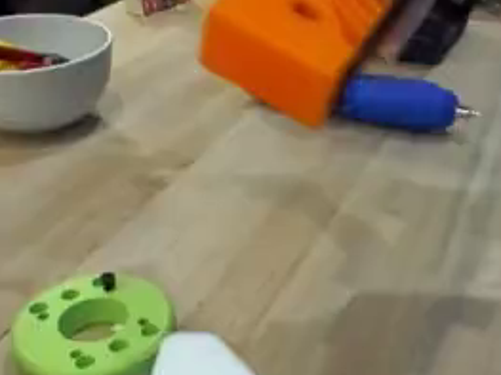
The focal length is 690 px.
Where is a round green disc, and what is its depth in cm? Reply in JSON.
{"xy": [90, 330], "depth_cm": 40.9}
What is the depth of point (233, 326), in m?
0.42
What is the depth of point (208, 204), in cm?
53.3
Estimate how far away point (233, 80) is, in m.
0.19
